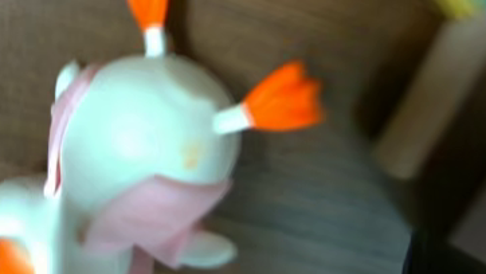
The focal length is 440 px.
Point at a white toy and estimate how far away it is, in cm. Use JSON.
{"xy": [148, 118], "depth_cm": 10.8}
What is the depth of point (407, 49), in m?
0.145
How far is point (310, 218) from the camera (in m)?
0.174
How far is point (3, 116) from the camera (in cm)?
15.5
